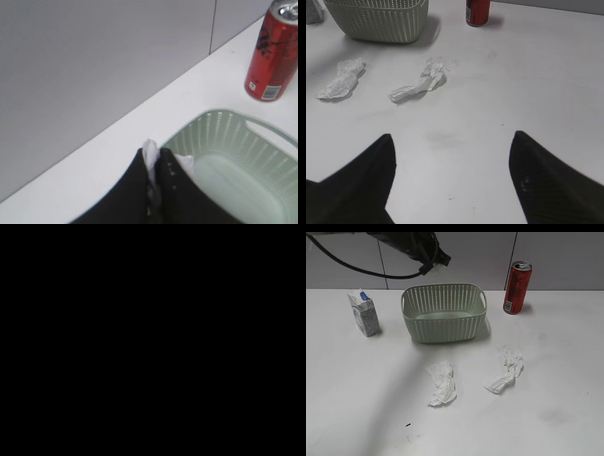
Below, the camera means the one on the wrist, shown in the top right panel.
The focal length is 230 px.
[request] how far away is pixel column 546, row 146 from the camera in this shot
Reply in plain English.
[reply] It's 357 millimetres away.
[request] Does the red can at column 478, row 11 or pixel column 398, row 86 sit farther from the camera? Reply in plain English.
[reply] The red can at column 478, row 11 is more distant.
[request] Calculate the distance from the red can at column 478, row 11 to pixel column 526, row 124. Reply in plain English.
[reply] Around 297 millimetres.
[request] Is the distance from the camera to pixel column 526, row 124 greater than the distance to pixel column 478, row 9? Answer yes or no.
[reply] No
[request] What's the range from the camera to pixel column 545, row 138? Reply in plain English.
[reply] Somewhere near 366 millimetres.
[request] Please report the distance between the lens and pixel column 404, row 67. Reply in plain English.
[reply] Maybe 473 millimetres.
